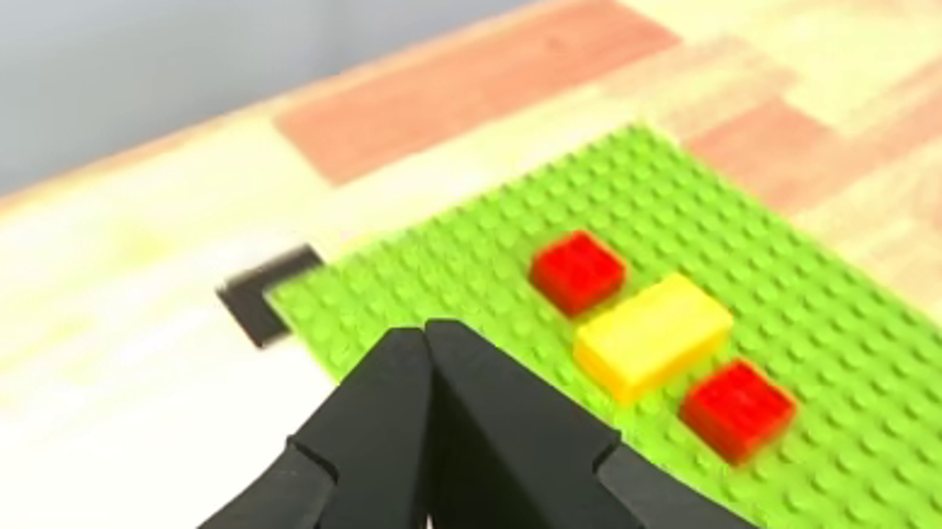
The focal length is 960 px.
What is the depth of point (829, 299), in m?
0.46
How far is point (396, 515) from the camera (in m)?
0.06
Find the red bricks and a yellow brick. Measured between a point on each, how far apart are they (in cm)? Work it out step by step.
Red bricks: pixel (576, 265), depth ~ 44.4 cm
Yellow brick: pixel (649, 333), depth ~ 41.4 cm
Offset in the image plane ~ 3.6 cm
Depth offset = 44.4 - 41.4 = 3.0 cm
Distance = sqrt(offset in the image plane**2 + depth offset**2) = sqrt(3.6**2 + 3.0**2) = 4.7 cm
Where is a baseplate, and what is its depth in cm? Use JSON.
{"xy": [860, 328], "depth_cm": 44.3}
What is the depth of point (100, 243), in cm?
49.4
